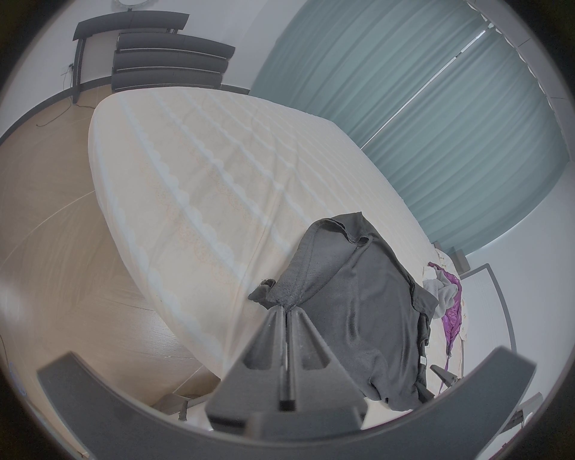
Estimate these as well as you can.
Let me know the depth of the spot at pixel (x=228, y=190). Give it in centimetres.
20.6 cm
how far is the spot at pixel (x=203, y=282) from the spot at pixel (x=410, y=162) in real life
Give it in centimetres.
175.0 cm
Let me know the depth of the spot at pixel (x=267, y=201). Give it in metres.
0.236 m
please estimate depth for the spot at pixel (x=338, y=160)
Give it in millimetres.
558 mm
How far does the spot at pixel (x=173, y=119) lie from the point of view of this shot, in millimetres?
209 mm
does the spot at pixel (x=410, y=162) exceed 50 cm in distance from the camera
yep
